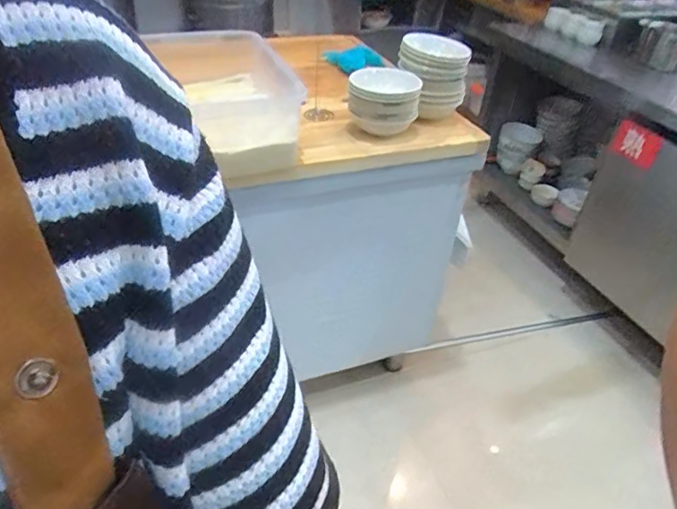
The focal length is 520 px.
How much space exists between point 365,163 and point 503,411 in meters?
1.027

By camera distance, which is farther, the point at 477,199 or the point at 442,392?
the point at 477,199

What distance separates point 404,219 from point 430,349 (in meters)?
0.670

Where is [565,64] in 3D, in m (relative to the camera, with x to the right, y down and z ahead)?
(0.810, -0.676, 1.868)

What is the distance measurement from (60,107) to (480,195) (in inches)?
97.24

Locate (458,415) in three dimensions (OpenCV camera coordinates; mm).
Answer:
(378, 508, 1655)

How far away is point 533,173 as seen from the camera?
2358mm

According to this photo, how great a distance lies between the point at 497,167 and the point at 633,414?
46.87 inches

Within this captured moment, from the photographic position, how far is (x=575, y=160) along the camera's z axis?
7.142 feet

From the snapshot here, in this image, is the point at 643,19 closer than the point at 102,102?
No

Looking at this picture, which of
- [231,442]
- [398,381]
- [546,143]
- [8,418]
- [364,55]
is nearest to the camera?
[8,418]

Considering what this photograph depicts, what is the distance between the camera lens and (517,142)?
7.881 feet

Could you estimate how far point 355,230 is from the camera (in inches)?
52.26

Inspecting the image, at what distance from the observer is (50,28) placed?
15.9 centimetres

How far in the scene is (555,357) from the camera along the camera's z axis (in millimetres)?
1814

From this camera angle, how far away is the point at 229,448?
0.668ft

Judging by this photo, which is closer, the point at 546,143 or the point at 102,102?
the point at 102,102

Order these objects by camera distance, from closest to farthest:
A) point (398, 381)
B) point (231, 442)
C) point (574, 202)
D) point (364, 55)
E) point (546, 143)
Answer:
point (231, 442)
point (364, 55)
point (398, 381)
point (574, 202)
point (546, 143)

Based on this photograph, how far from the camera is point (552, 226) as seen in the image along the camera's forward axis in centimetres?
216.9

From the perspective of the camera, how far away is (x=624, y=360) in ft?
5.986

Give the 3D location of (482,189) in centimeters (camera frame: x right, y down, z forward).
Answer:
(67.9, -30.7, 247.4)

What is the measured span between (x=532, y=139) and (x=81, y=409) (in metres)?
2.476

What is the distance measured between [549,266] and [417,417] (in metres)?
0.948
